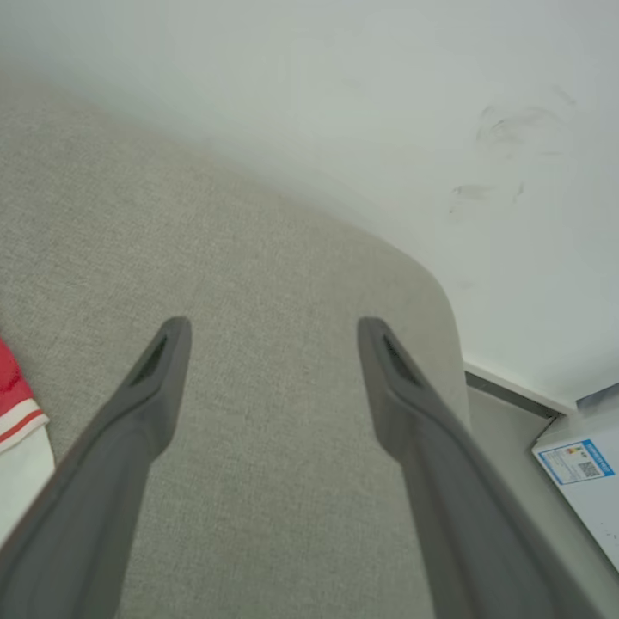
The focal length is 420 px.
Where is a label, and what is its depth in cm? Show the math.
Pixel: (577, 465)
Edge pixels: (549, 470), (602, 457)
Apparent size = sqrt((602 - 549)**2 + (470 - 457)**2) = 55 px
Real size ~ 10.3 cm
Depth = focal length * real size / apparent size = 420 * 10.3 / 55 = 78.7 cm
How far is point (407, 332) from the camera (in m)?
0.394
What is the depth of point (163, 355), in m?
0.094
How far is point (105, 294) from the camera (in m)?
0.282
